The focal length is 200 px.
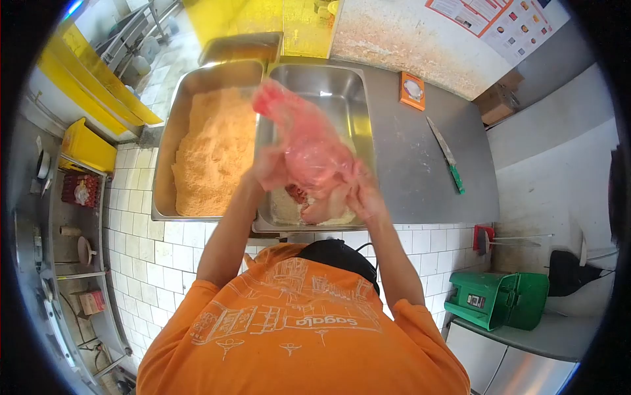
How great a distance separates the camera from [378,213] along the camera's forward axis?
37.4 centimetres

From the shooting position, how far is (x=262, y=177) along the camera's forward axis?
0.363 metres

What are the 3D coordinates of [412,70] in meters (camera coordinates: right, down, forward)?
(0.440, -0.586, 0.721)

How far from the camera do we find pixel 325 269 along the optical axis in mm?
383

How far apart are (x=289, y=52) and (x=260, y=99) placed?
22.78 inches

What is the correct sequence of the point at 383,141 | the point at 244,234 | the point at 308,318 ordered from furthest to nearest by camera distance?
the point at 383,141 > the point at 244,234 > the point at 308,318

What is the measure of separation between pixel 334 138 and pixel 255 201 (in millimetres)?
187

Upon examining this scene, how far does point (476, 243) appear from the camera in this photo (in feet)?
4.728

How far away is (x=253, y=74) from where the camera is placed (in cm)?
60.3

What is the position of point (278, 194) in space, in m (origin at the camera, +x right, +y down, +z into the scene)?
(-0.115, -0.008, 0.586)

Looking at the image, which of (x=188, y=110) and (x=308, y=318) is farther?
(x=188, y=110)

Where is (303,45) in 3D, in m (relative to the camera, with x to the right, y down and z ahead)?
(-0.058, -0.625, 0.656)

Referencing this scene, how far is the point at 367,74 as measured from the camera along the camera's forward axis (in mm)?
757

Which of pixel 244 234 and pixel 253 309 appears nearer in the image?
pixel 253 309

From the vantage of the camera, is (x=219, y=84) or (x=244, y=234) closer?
(x=244, y=234)

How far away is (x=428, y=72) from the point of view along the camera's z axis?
709mm

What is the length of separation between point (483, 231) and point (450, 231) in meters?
0.423

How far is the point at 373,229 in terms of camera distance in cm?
39.4

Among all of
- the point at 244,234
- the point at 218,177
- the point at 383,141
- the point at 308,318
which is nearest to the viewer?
the point at 308,318

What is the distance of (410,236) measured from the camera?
1.457m

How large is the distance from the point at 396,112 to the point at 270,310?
78.5 cm

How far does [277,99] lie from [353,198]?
0.220 meters

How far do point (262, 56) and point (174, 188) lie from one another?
0.594m
